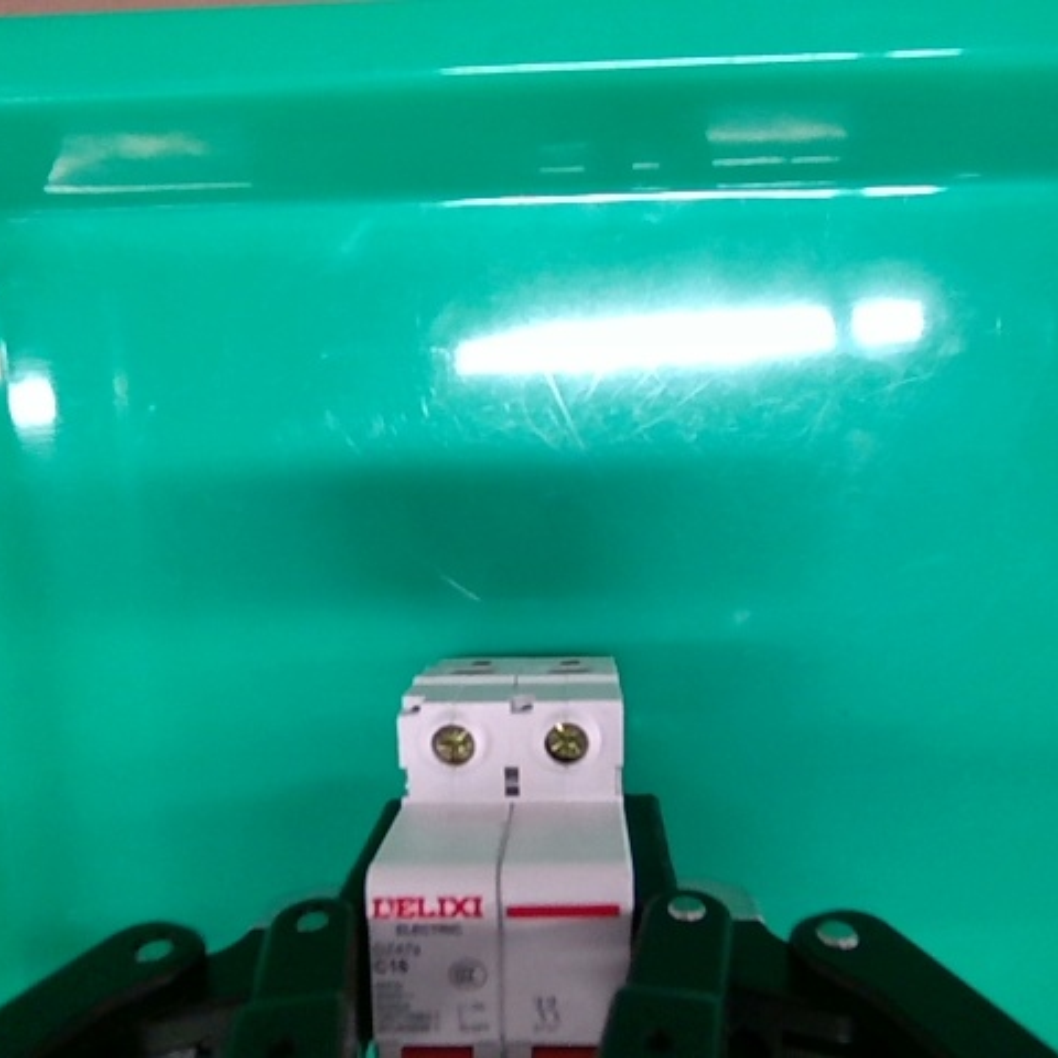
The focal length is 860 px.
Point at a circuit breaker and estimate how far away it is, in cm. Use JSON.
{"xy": [499, 882], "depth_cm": 11.8}
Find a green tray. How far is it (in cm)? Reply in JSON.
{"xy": [799, 358], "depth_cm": 17.0}
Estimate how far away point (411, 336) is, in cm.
17.1
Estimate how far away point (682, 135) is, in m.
0.153
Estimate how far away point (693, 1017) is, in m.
0.088
